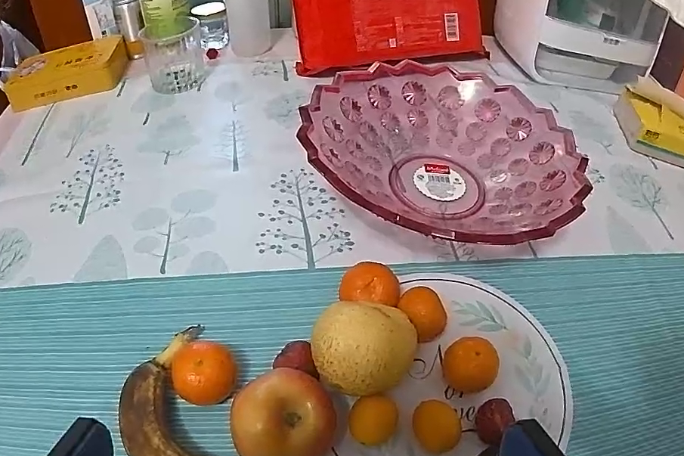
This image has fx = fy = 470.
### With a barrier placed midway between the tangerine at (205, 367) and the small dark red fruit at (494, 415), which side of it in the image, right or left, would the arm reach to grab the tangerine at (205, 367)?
left

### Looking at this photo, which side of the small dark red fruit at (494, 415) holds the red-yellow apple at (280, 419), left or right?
left

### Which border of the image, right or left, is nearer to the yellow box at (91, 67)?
left

